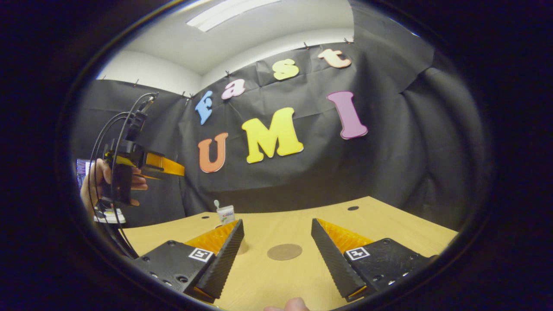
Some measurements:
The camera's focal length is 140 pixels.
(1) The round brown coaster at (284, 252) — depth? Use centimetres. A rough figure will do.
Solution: 29 centimetres
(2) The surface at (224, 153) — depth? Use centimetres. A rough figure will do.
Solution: 94 centimetres
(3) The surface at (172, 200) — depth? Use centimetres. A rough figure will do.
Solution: 96 centimetres
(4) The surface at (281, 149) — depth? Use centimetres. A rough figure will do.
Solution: 77 centimetres
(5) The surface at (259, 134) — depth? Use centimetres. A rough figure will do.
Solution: 86 centimetres
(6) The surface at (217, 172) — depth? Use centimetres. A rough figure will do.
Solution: 93 centimetres
